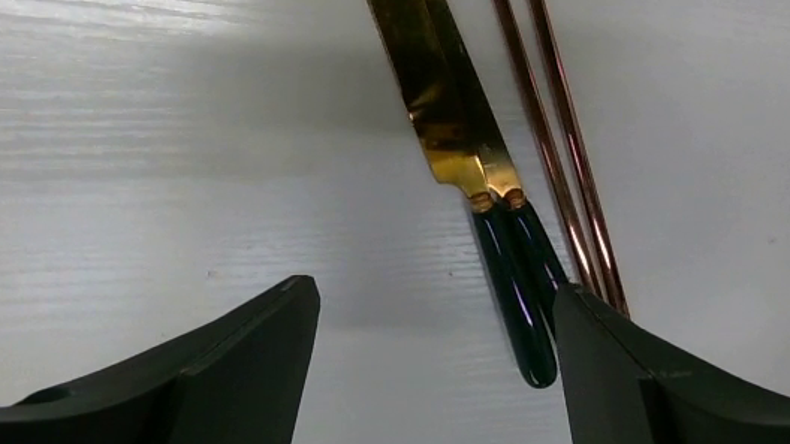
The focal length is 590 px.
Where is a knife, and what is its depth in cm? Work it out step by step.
Pixel: (443, 94)
Edge pixels: (417, 134), (489, 103)
Apparent span = √((489 - 417)² + (134 - 103)²) = 78 px
True span ≈ 2.4 cm
Depth = focal length · true span / apparent span = 590 · 2.4 / 78 = 18.2 cm
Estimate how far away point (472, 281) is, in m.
0.21
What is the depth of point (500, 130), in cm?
19.0
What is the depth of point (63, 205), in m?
0.17
